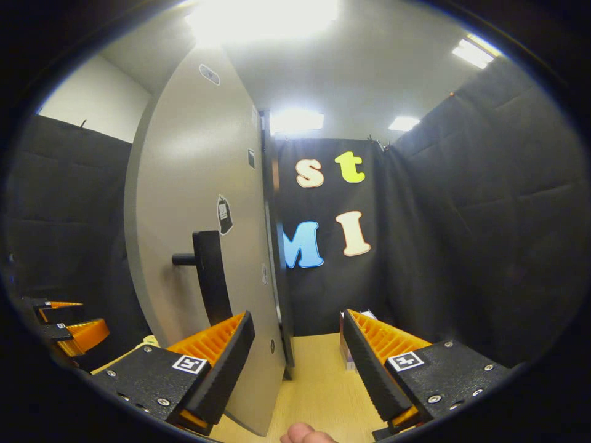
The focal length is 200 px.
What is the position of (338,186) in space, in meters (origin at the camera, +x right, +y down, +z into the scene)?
(0.265, -0.246, 1.168)

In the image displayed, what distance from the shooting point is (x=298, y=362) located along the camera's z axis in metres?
0.521

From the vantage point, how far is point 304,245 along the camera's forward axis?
3.137ft

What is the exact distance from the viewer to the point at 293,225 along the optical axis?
3.368 feet

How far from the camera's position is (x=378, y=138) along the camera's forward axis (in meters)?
1.416

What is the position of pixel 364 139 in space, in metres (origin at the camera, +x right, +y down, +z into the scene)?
(0.549, -0.751, 1.390)

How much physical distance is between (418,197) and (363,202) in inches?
13.32

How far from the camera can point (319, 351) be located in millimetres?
579

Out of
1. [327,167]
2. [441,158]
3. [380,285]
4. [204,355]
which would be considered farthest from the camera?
[327,167]

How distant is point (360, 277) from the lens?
95.5cm

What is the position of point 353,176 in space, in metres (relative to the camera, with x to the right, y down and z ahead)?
(0.373, -0.327, 1.201)

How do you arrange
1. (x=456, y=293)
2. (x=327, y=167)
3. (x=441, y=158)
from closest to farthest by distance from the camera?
(x=456, y=293), (x=441, y=158), (x=327, y=167)

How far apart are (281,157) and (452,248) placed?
3.793ft

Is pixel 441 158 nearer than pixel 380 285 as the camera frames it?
Yes

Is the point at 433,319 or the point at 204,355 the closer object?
the point at 204,355

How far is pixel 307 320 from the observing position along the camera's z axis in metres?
0.852

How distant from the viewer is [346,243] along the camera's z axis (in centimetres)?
101.6

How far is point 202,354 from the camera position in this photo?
7.5 centimetres

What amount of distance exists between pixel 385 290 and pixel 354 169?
34.52 inches

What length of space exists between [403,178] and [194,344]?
1.220 m

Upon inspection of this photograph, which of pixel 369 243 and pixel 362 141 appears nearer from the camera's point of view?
pixel 369 243

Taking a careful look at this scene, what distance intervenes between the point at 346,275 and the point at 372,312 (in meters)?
0.291

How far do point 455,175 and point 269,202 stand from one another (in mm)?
796
